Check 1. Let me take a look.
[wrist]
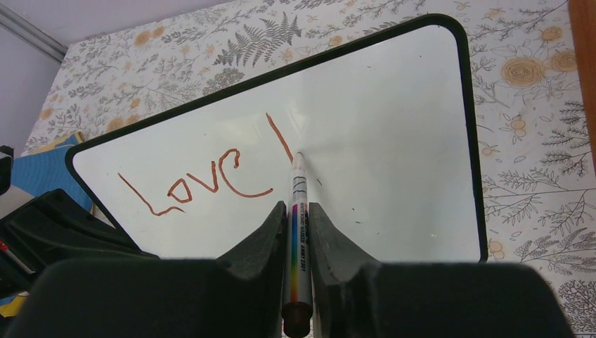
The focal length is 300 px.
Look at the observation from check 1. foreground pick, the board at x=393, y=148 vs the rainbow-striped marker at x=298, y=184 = rainbow-striped marker
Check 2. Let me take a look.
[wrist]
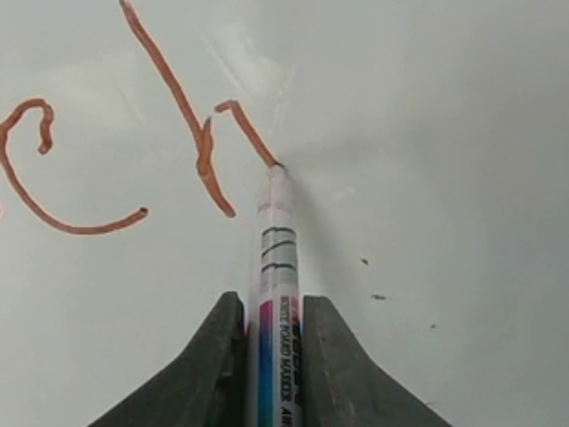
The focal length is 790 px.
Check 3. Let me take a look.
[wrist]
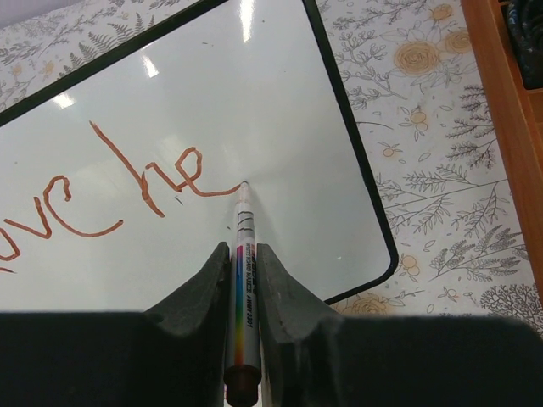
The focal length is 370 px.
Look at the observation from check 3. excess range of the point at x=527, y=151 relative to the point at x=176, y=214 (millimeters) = 52
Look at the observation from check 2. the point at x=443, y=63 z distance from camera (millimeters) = 195
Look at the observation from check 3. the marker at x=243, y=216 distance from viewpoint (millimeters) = 171
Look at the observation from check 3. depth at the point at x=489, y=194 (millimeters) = 300
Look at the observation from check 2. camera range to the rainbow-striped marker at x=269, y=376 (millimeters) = 123
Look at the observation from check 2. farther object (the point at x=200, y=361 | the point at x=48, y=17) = point at x=48, y=17
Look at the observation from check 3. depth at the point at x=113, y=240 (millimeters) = 216
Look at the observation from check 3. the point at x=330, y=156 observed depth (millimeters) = 202
